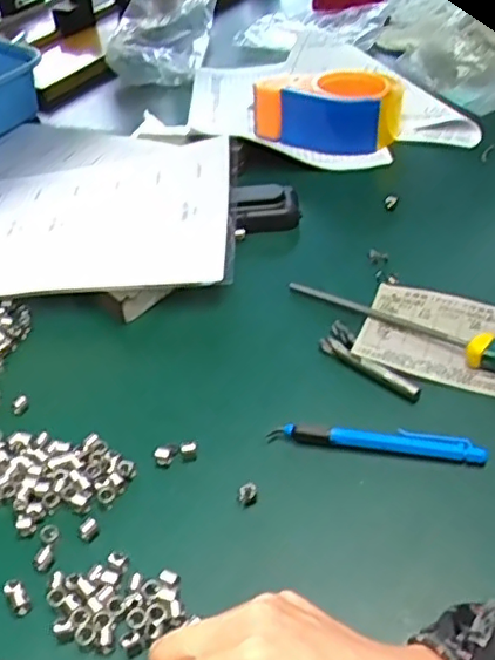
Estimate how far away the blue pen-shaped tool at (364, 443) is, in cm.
42.3
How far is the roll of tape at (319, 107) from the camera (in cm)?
72.6
